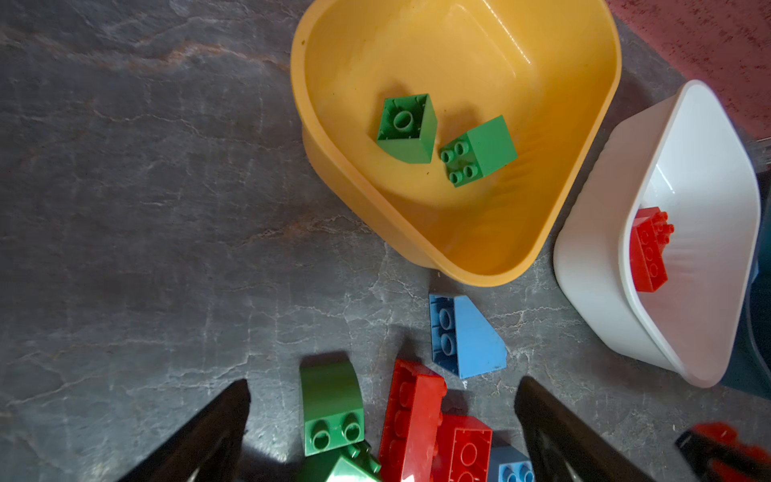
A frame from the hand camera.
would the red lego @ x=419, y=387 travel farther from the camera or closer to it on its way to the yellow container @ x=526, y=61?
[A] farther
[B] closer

A

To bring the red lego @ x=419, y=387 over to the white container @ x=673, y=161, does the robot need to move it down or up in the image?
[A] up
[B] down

A

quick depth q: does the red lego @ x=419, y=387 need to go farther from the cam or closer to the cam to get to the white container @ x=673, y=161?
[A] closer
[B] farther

B

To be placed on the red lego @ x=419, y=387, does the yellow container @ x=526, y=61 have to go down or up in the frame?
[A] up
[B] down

B

